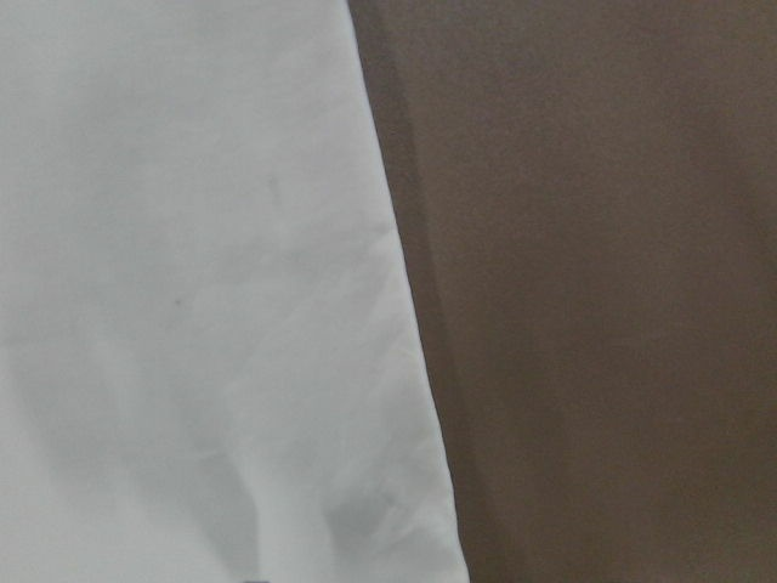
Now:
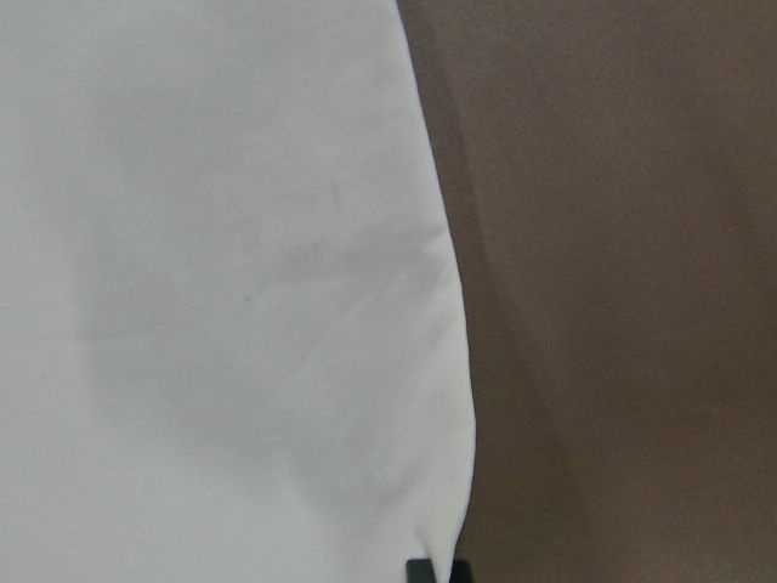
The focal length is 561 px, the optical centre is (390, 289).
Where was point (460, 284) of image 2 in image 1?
[409, 286]
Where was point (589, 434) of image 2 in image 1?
[546, 446]
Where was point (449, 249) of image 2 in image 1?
[397, 248]
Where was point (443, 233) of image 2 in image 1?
[391, 232]
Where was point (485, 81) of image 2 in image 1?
[436, 67]
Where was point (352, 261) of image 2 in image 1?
[292, 261]
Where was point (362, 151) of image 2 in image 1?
[303, 141]
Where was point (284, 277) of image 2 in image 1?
[219, 278]
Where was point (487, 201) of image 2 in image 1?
[438, 196]
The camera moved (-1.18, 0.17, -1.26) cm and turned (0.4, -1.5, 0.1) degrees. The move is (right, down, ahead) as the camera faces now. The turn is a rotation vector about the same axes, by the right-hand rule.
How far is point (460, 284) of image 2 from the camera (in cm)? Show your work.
Match in image 1: (409, 286)
Lens distortion: small
With the camera's turn undone = (409, 286) rotated by (-0.4, 1.5, -0.1) degrees = (424, 290)
Shift in x = 424 - 460 = -36 px
Pixels from centre = 424 - 390 = 34 px
Depth = (focal length × move right - pixels from centre × move ahead) / shift = (561 × (-1.18) - 34 × (-1.26)) / (-36) = (-661.98 - (-42.84)) / (-36) = -619.14 / (-36) = 17.2 cm
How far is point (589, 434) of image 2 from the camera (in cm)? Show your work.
Match in image 1: (546, 446)
Lens distortion: small
With the camera's turn undone = (546, 446) rotated by (-0.4, 1.5, -0.1) degrees = (563, 451)
Shift in x = 563 - 589 = -26 px
Pixels from centre = 563 - 390 = 173 px
Depth = (focal length × move right - pixels from centre × move ahead) / shift = (561 × (-1.18) - 173 × (-1.26)) / (-26) = (-661.98 - (-217.98)) / (-26) = -444 / (-26) = 17.1 cm
